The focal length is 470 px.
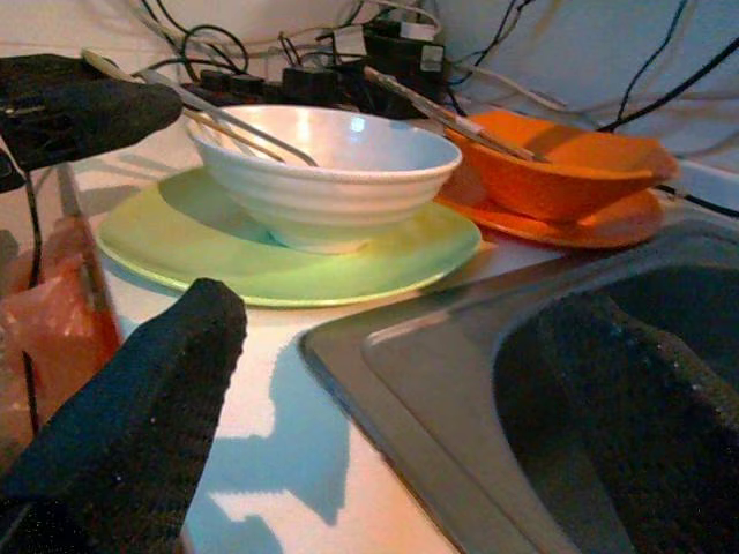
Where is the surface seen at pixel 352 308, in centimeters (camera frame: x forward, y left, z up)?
(24.0, 0.6, -2.0)

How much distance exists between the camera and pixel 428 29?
0.679 meters

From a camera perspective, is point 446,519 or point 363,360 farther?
point 363,360

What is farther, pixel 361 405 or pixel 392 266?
pixel 392 266

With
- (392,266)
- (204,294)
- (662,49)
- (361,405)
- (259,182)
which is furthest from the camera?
(662,49)

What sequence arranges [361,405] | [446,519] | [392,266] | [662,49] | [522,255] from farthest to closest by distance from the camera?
[662,49], [522,255], [392,266], [361,405], [446,519]

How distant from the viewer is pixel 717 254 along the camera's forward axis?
1.209ft

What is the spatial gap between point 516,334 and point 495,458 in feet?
0.299

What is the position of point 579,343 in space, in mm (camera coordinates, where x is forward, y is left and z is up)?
(88, -41, -14)

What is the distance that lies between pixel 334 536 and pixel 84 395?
0.102 m

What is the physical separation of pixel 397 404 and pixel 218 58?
2.277 feet

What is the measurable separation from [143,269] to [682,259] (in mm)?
376

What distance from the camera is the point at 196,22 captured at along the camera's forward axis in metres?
0.695

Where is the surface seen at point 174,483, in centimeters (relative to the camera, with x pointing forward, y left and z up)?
(7.0, 2.9, -3.2)

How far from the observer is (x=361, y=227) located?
0.253 metres

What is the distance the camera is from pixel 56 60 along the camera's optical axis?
235 millimetres

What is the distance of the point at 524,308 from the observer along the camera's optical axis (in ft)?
0.873

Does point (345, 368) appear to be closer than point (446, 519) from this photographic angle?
No

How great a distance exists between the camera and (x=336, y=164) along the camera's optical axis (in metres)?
0.327

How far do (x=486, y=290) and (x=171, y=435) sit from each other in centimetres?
23.1

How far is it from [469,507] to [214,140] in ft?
0.758

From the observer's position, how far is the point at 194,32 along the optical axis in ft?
2.280

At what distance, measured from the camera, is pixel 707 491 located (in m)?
0.061
